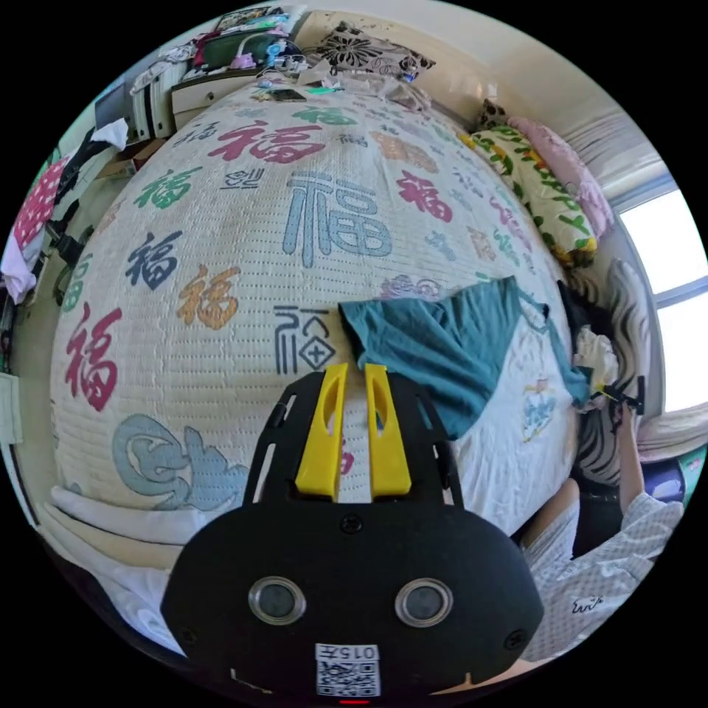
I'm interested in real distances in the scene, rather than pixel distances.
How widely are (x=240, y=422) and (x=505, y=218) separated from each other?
2.412 feet

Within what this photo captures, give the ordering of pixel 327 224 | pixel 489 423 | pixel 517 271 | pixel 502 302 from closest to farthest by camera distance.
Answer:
pixel 327 224, pixel 489 423, pixel 502 302, pixel 517 271

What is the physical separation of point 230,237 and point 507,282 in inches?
17.08

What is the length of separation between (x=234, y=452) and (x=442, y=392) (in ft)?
0.699

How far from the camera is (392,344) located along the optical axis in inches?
8.13

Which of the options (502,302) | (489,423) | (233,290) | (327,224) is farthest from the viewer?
(502,302)

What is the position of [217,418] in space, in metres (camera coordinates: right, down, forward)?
(-0.117, 0.049, 0.149)

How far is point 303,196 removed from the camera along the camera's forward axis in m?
0.202

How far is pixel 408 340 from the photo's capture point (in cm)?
21.2

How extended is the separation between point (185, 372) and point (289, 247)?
0.511 feet

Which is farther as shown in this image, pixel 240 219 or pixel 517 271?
pixel 517 271

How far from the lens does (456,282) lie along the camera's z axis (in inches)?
10.58

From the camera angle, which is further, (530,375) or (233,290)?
(530,375)

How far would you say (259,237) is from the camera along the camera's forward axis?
0.179m

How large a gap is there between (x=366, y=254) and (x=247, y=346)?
164mm

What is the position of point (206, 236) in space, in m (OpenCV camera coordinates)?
(-0.159, -0.132, 0.161)

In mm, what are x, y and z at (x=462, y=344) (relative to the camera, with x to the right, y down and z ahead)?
(137, -22, 246)

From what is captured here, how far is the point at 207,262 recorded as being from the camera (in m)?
0.159

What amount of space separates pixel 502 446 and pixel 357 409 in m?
0.254

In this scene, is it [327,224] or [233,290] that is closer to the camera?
[233,290]

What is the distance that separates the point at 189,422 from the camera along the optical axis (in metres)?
0.139

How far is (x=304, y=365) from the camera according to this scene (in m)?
0.179

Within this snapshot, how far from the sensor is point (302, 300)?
7.30 inches
